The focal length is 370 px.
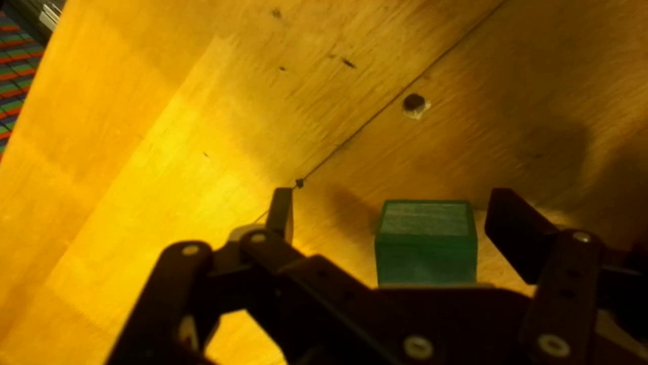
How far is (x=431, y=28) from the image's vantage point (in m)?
0.158

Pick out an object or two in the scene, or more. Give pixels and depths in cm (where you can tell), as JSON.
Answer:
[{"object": "wooden tabletop", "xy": [334, 223], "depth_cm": 21.0}, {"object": "small green block", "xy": [426, 254]}]

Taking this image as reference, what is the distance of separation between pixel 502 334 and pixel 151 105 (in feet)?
0.670

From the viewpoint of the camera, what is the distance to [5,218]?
289mm

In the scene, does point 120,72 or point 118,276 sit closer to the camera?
point 120,72

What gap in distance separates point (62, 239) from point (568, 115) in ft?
1.093

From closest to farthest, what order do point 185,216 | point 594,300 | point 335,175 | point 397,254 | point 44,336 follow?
point 594,300, point 397,254, point 335,175, point 185,216, point 44,336

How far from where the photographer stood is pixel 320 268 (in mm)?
93

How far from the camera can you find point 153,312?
84 mm

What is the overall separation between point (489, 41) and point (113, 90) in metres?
0.200

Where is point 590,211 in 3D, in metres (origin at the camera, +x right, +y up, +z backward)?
(0.121, -0.013, -0.171)

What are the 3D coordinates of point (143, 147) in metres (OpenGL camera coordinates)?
(-0.111, 0.022, -0.224)

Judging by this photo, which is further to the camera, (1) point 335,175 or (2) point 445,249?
(1) point 335,175

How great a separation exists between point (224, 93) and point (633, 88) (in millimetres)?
182

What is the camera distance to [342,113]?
183 millimetres

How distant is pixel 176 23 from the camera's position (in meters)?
0.187

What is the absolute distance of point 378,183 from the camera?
0.635 feet

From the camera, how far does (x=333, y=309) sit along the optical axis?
0.080 m
